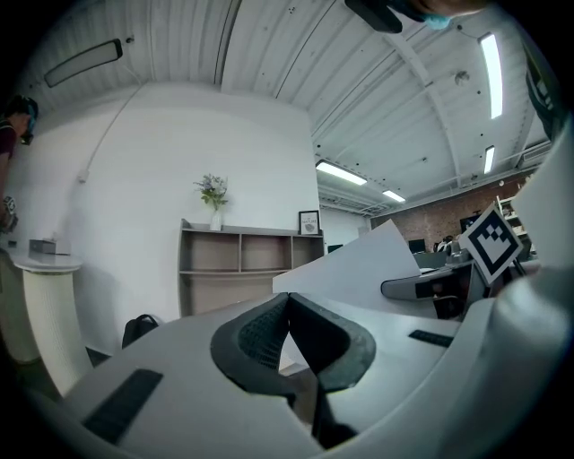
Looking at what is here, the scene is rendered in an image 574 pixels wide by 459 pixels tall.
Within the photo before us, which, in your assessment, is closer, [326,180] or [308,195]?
[308,195]

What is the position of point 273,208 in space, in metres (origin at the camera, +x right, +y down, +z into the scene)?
(-0.104, -0.149, 0.998)

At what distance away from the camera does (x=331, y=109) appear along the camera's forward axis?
156.4cm

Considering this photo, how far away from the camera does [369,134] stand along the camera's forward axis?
6.412 feet

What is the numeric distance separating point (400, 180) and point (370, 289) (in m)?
4.896

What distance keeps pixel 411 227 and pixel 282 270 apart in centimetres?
638.7

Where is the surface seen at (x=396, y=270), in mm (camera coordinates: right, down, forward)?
(164, 64, 168)

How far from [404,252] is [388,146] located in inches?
127.42

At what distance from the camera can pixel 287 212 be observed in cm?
104.5

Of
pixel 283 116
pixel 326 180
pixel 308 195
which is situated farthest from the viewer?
pixel 326 180

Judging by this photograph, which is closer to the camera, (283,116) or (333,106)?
(283,116)

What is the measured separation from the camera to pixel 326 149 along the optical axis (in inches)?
96.06

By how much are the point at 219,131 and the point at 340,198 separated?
4.534 m

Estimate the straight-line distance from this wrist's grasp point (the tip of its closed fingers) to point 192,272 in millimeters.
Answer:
697

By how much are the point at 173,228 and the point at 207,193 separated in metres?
0.323

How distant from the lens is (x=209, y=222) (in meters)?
0.784

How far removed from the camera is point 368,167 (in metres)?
2.939

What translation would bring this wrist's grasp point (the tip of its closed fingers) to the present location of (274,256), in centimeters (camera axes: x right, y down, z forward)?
(-9.8, 14.5, 81.6)

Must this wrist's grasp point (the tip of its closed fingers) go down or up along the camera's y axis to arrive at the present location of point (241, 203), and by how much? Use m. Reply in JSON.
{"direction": "up", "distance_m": 0.228}

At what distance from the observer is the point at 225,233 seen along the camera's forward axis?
2.319 ft

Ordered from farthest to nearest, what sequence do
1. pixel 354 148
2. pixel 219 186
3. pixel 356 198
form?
pixel 356 198
pixel 354 148
pixel 219 186

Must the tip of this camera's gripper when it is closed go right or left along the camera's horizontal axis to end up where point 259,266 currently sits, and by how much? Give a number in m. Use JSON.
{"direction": "left", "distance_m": 0.194}

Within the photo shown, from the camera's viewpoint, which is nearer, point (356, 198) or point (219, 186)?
point (219, 186)

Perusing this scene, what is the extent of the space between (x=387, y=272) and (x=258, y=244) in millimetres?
796

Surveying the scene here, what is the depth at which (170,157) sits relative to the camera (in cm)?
72.3

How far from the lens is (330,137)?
2.127 meters

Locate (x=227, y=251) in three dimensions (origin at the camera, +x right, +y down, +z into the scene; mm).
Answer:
(-378, 145, 799)
